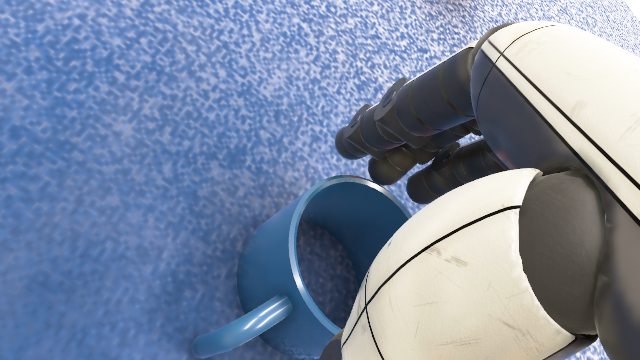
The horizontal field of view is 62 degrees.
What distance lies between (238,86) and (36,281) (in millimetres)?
168

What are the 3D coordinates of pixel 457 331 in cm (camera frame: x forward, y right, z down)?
(10.4, 2.7, 3.0)

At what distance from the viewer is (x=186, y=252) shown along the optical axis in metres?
0.286

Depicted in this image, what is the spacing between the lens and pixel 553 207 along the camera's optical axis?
0.319 ft

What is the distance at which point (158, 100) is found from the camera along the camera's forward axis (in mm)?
311

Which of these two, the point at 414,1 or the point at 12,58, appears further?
the point at 414,1

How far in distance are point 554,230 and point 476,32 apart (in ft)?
1.588

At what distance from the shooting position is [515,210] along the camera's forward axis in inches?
3.93

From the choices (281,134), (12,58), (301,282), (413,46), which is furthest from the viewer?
(413,46)

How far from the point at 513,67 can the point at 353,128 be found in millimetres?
125

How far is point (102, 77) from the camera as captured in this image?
0.976 feet

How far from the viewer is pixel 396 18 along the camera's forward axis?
47.1 cm

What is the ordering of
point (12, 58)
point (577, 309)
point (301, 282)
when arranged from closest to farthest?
point (577, 309)
point (301, 282)
point (12, 58)

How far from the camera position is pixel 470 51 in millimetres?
174

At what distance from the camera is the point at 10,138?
0.850 ft

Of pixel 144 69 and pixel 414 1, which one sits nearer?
pixel 144 69

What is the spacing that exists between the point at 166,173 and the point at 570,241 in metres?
0.242

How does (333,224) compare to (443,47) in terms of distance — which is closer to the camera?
(333,224)

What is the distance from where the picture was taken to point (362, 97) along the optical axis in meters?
0.408

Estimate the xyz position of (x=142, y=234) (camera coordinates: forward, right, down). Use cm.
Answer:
(27.6, -9.3, 2.8)

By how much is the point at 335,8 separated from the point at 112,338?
0.301 meters

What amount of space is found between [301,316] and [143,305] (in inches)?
3.16

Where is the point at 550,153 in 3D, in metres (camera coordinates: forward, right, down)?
(0.109, 0.048, -0.005)
